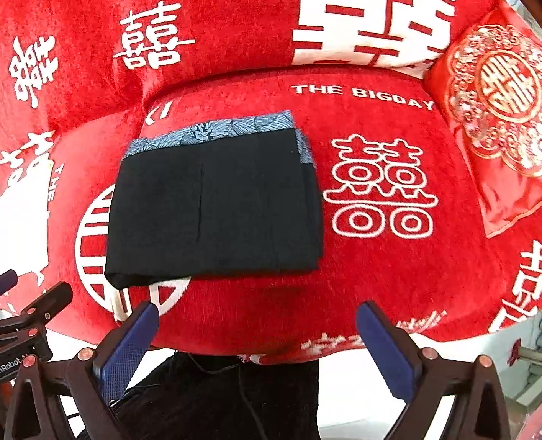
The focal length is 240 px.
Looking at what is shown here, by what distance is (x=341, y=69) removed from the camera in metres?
0.420

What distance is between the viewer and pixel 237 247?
0.248m

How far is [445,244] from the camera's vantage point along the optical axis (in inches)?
11.78

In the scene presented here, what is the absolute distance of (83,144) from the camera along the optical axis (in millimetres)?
418

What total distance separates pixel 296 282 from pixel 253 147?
18.2 cm

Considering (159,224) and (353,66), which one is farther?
(353,66)

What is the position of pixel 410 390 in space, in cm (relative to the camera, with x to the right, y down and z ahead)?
(4.9, 5.6, 5.3)

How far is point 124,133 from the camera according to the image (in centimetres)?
43.5

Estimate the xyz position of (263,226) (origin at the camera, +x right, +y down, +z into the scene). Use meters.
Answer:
(-0.008, 0.007, 0.252)

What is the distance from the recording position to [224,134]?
0.283m

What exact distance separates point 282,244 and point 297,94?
1.013ft

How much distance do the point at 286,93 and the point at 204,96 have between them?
0.165m

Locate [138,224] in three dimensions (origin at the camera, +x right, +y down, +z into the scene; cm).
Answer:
(-16.6, 0.4, 26.3)

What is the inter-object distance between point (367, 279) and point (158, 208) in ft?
0.954

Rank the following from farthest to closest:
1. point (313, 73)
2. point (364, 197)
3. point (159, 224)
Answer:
1. point (313, 73)
2. point (364, 197)
3. point (159, 224)

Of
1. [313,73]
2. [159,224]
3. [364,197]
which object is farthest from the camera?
[313,73]

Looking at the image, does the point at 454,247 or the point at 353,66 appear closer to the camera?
the point at 454,247

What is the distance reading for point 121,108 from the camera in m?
0.446

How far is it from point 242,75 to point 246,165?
29.6 centimetres

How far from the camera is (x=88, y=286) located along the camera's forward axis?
326 mm

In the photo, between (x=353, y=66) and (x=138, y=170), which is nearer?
(x=138, y=170)

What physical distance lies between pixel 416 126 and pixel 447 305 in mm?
329

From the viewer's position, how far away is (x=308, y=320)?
0.299m
